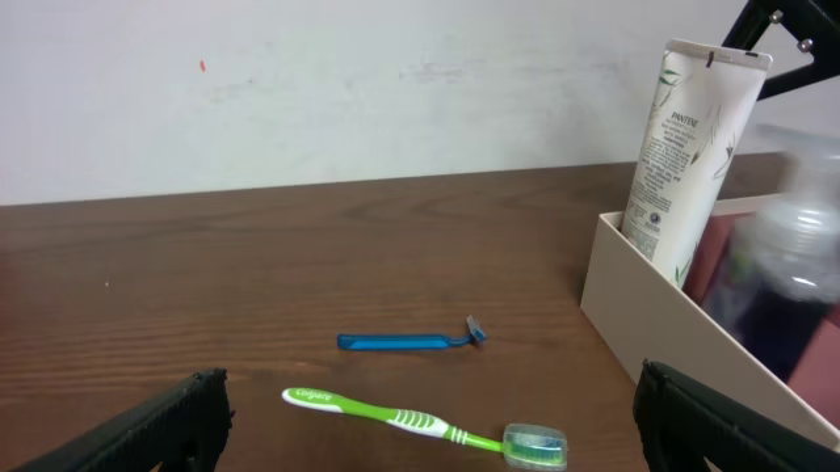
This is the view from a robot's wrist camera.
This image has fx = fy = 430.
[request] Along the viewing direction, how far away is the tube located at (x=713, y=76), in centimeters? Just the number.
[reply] 23.3
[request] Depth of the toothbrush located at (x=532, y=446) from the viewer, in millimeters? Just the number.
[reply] 247
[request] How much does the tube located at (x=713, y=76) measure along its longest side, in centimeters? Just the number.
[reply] 12.9
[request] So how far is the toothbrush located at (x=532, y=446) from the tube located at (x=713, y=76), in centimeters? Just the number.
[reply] 23.3
